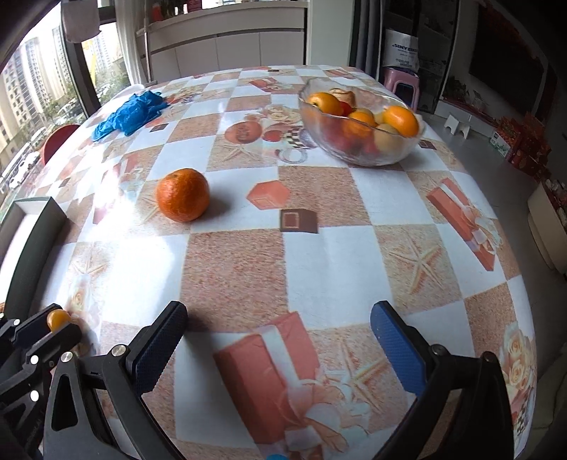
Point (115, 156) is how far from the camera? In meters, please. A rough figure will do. 0.21 meters
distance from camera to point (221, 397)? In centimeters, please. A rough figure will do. 9 centimeters
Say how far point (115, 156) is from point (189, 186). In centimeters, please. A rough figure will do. 19 centimeters
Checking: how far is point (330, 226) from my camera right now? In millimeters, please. 143 millimeters
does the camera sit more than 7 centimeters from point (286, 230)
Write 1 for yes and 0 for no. 1
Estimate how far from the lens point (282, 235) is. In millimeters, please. 140 millimeters
